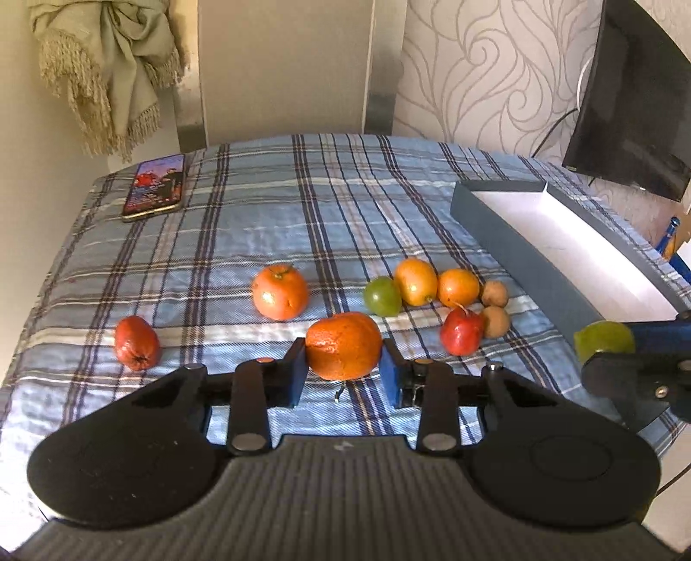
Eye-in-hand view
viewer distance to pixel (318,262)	27.3 cm
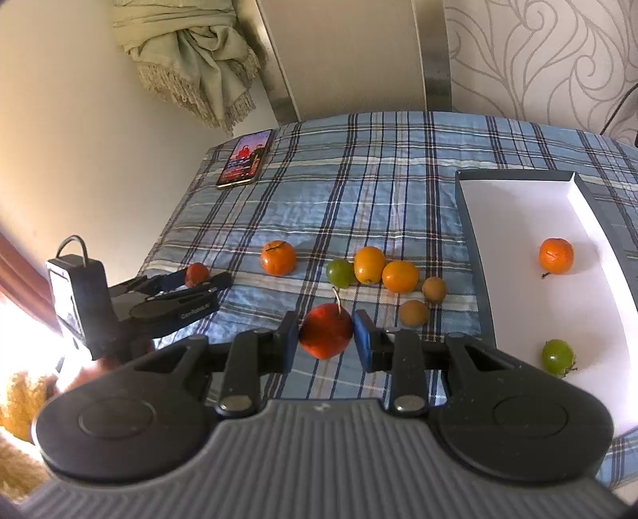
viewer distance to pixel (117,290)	26.8 cm
